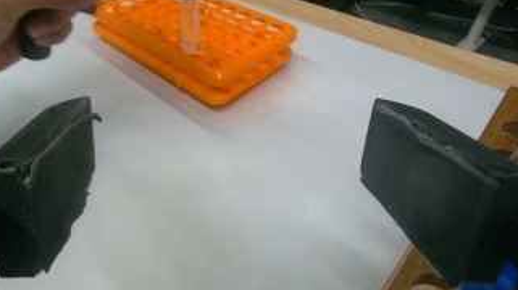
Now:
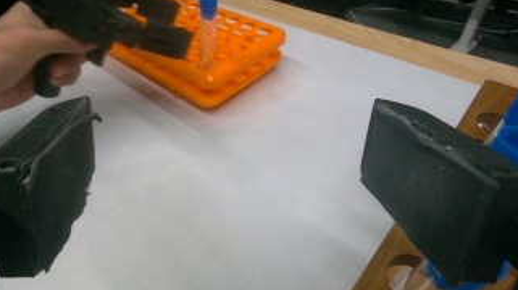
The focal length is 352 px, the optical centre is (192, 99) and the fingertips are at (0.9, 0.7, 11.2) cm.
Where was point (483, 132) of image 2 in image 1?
[510, 143]
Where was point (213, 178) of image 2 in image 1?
[221, 178]
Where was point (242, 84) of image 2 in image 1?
[252, 82]
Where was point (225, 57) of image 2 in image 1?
[235, 53]
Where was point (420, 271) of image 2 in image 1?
out of view
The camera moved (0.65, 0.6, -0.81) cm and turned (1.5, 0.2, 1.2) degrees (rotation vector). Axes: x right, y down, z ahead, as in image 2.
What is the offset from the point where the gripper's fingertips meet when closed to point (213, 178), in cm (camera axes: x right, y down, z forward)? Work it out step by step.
Match in image 1: (221, 178)
Lens distortion: small
With the camera's turn undone = (221, 178) rotated by (-1.5, -0.2, -1.2) degrees = (222, 187)
Disparity in x = 222 - 213 = 9 px, too small to triangulate
Depth ≈ 28.8 cm
Right of the camera = (x - centre x) * depth / focal length = (213 - 192) * 28.8 / 352 = 1.7 cm
Down from the camera = (y - centre y) * depth / focal length = (178 - 99) * 28.8 / 352 = 6.5 cm
From the fingertips = (right, down, depth) - fingertips = (1.7, 6.5, 28.8) - (0.9, 0.7, 11.2) = (0.8, 5.8, 17.6) cm
Between the fingers? no
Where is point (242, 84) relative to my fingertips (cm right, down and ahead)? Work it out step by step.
Match in image 1: (252, 82)
Lens distortion: small
With the camera's turn undone = (252, 82) rotated by (-1.5, -0.2, -1.2) degrees = (250, 90)
Disparity in x = 250 - 242 = 8 px, too small to triangulate
Depth ≈ 35.9 cm
Right of the camera = (x - centre x) * depth / focal length = (242 - 192) * 35.9 / 352 = 5.1 cm
Down from the camera = (y - centre y) * depth / focal length = (84 - 99) * 35.9 / 352 = -1.5 cm
From the fingertips = (right, down, depth) - fingertips = (5.1, -1.5, 35.9) - (0.9, 0.7, 11.2) = (4.2, -2.2, 24.7) cm
Between the fingers? no
